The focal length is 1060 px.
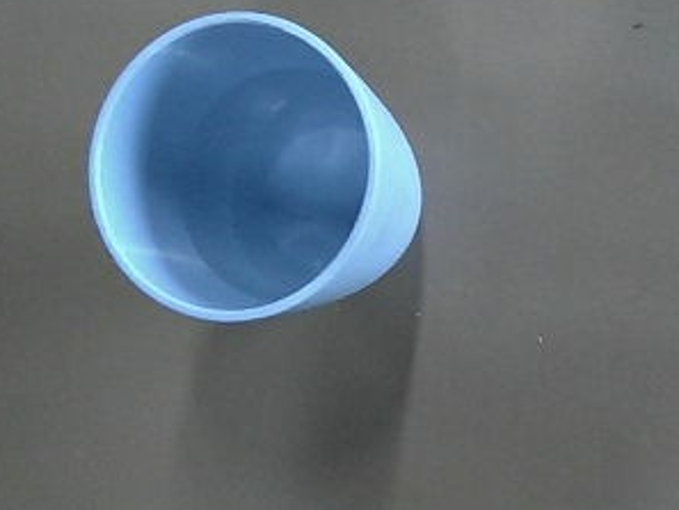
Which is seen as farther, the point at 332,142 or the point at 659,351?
the point at 332,142

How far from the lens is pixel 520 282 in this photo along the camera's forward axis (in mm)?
355

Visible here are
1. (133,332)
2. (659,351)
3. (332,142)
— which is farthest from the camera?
(133,332)

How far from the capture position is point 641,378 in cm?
34.2

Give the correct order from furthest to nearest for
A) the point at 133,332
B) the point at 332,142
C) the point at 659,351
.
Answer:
1. the point at 133,332
2. the point at 332,142
3. the point at 659,351

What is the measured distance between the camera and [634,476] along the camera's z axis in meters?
0.34

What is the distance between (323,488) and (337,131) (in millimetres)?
123

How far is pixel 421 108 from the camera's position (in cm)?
36.8

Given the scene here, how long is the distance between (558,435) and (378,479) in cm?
6.4

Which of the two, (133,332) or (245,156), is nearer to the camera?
(245,156)

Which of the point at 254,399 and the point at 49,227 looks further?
the point at 49,227

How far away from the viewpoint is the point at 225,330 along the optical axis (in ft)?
1.26

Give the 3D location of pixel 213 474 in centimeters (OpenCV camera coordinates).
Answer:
(-4.4, 7.7, 38.2)

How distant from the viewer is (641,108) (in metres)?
0.35

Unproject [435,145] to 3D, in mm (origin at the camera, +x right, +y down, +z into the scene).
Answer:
(33, -38, 366)

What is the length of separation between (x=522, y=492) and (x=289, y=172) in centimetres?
13.4

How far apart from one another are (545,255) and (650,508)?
0.09 m

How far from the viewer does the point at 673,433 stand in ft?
1.11

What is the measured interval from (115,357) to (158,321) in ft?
0.07

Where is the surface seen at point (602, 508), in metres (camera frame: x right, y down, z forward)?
(0.087, 0.084, 0.344)

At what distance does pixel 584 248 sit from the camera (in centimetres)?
35.0

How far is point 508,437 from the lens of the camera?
0.35 m

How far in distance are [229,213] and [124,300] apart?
0.219ft
